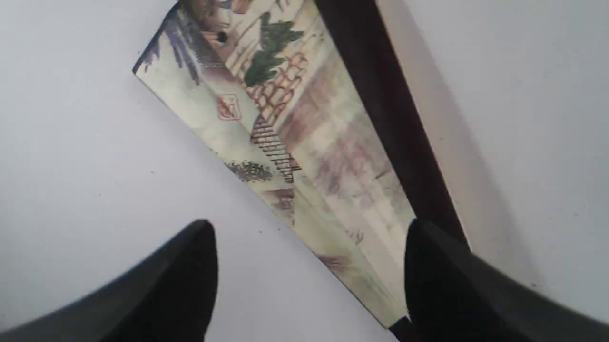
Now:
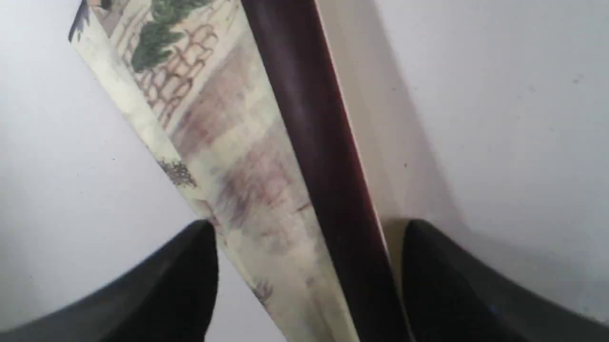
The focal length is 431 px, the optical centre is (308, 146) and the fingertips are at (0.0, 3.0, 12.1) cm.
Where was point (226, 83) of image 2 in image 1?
[317, 92]
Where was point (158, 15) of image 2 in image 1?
[265, 46]
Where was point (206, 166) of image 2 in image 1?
[307, 151]
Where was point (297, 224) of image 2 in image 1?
[376, 187]
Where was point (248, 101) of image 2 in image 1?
[333, 104]
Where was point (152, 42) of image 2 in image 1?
[262, 64]
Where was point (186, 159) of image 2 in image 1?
[289, 148]
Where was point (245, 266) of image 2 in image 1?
[341, 220]
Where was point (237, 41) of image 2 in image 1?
[322, 63]
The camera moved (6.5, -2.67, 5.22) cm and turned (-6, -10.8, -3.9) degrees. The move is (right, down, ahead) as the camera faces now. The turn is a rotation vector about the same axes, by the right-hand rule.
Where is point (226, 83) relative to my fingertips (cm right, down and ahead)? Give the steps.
Match in image 1: (317, 92)
Lens distortion: small
Corrected for the turn = (317, 92) rotated by (6, 10.8, 3.9) degrees = (406, 47)
Shift in x = 406 - 226 = 180 px
Pixels from centre = 406 - 308 = 98 px
Depth = (focal length × move right - pixels from centre × move ahead) / shift = (431 × 6.5 - 98 × 5.22) / 180 = (2801.5 - 511.56) / 180 = 2289.94 / 180 = 12.7 cm
Right of the camera = (x - centre x) × depth / focal length = (226 - 308) × 12.7 / 431 = -2.4 cm
Down from the camera = (y - centre y) × depth / focal length = (83 - 146) × 12.7 / 431 = -1.9 cm
Offset = (right, down, depth) - fingertips = (-2.4, -1.9, 12.7) - (0.0, 3.0, 12.1) = (-2.4, -4.9, 0.6) cm
Between the fingers? no
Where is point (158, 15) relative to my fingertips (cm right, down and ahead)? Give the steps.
Match in image 1: (265, 46)
Lens distortion: small
Corrected for the turn = (265, 46) rotated by (6, 10.8, 3.9) degrees = (355, -3)
Shift in x = 355 - 158 = 197 px
Pixels from centre = 355 - 308 = 47 px
Depth = (focal length × move right - pixels from centre × move ahead) / shift = (431 × 6.5 - 47 × 5.22) / 197 = (2801.5 - 245.34) / 197 = 2556.16 / 197 = 13.0 cm
Right of the camera = (x - centre x) × depth / focal length = (158 - 308) × 13.0 / 431 = -4.5 cm
Down from the camera = (y - centre y) × depth / focal length = (15 - 146) × 13.0 / 431 = -4.0 cm
Offset = (right, down, depth) - fingertips = (-4.5, -4.0, 13.0) - (0.0, 3.0, 12.1) = (-4.5, -7.0, 0.9) cm
Between the fingers? no
